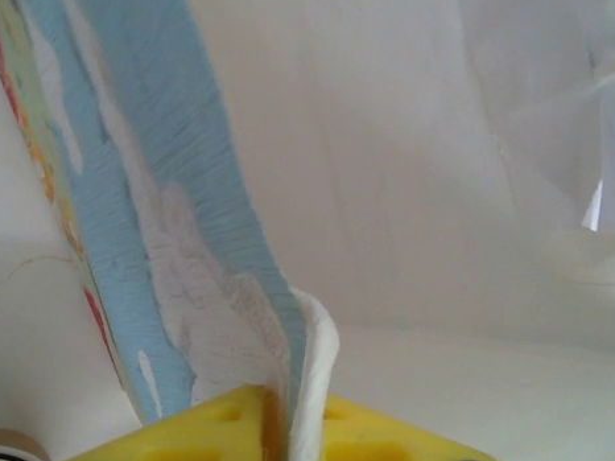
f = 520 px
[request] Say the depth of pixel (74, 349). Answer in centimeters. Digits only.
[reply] 29.7
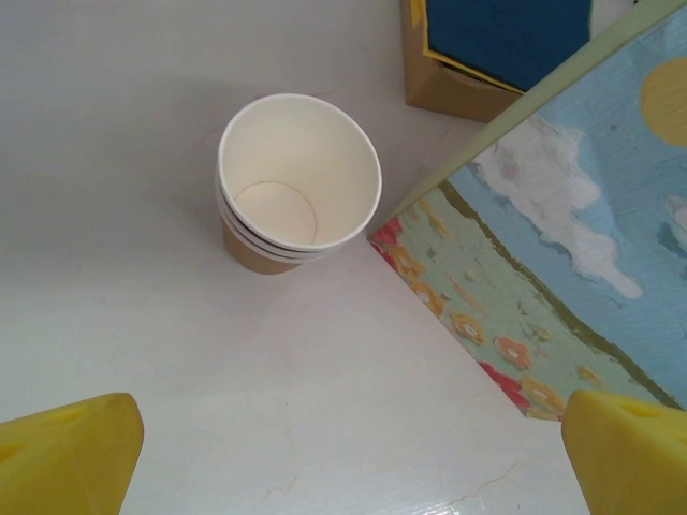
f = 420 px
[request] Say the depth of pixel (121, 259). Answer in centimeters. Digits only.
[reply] 28.6
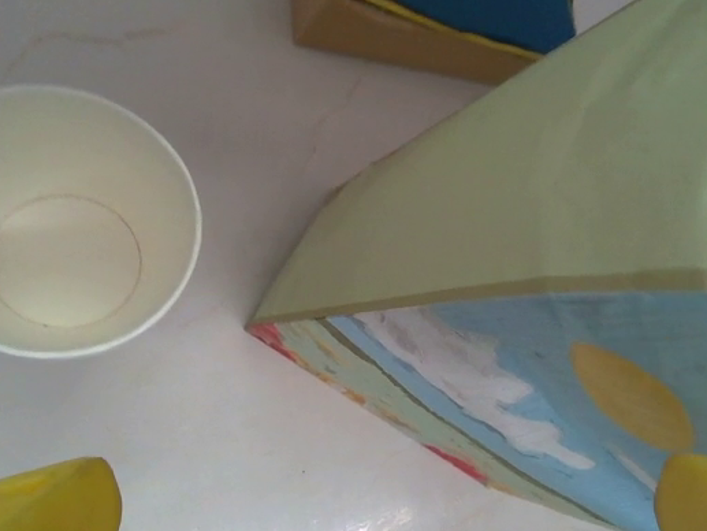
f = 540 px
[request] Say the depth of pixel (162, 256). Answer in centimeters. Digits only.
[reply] 23.7
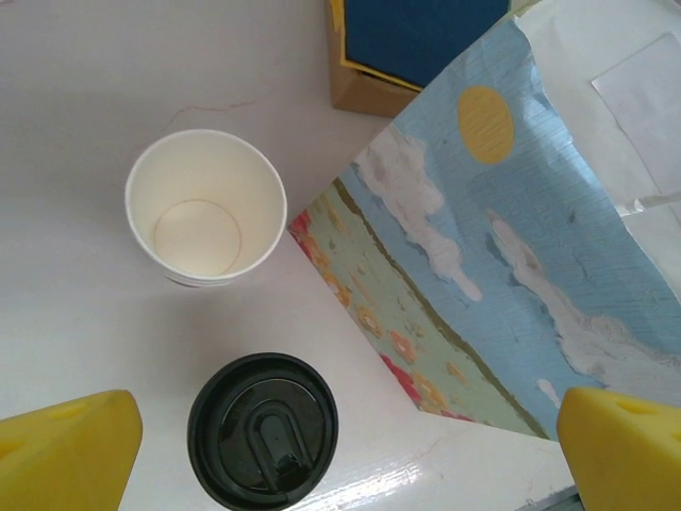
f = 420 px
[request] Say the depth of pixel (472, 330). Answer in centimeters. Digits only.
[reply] 24.4
